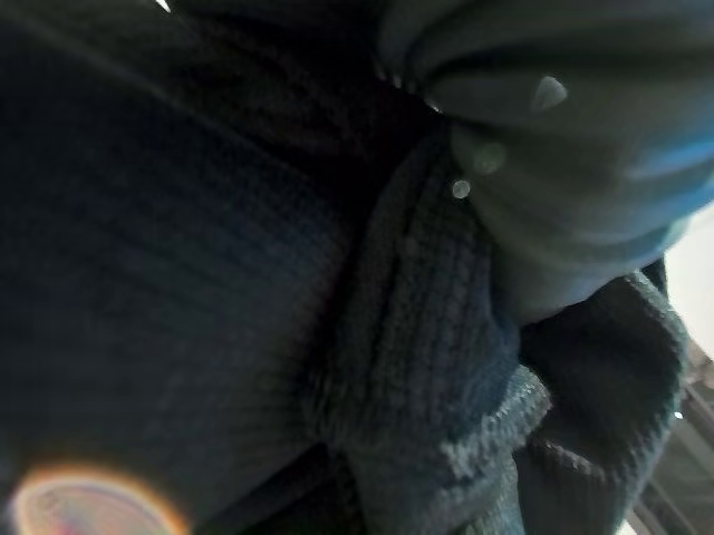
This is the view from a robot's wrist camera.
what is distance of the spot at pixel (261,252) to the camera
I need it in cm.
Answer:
6.2 cm
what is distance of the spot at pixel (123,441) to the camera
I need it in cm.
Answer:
5.3 cm
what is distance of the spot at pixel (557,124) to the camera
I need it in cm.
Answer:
5.2 cm
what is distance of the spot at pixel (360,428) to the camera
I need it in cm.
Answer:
6.6 cm
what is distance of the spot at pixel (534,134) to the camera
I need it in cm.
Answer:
5.5 cm
